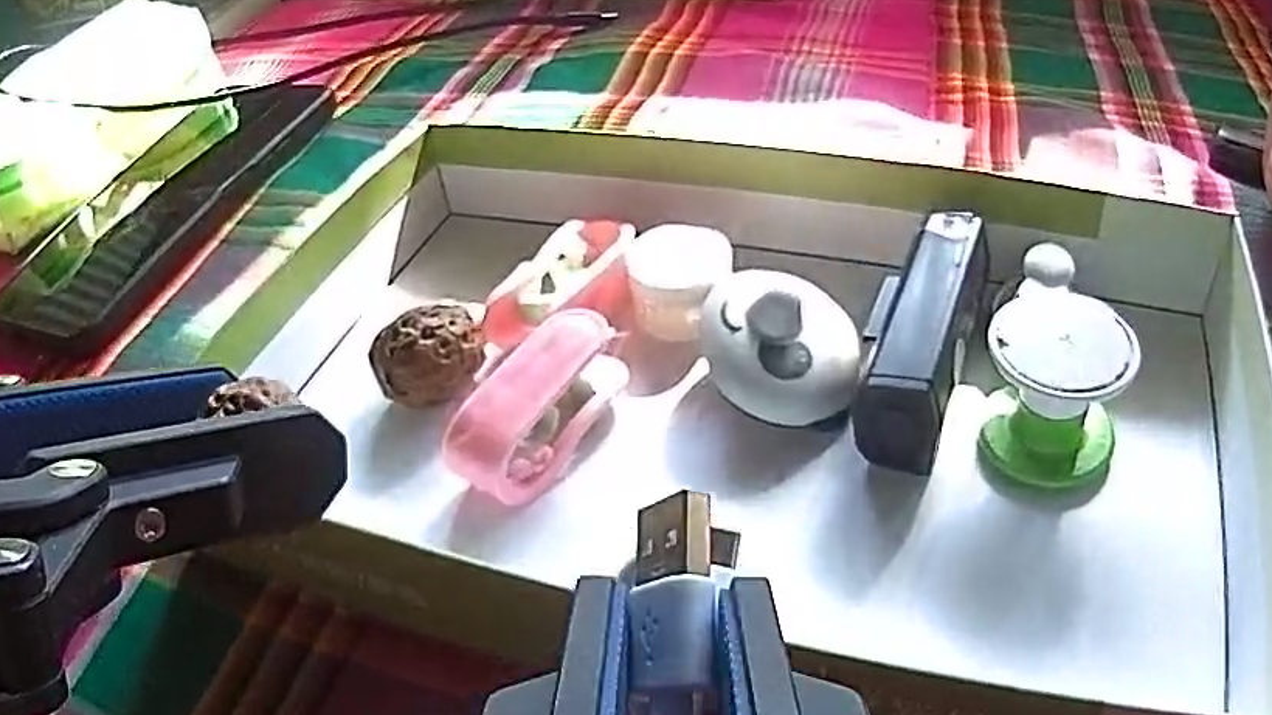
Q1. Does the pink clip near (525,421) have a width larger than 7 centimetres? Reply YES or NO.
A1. NO

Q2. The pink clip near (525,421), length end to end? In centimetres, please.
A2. 4.8 centimetres end to end.

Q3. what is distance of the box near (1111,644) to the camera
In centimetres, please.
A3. Approximately 17.2 centimetres.

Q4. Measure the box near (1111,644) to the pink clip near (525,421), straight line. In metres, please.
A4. They're about 0.133 metres apart.

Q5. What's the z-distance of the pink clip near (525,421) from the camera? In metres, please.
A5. Approximately 0.206 metres.

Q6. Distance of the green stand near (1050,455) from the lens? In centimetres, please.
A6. About 20.4 centimetres.

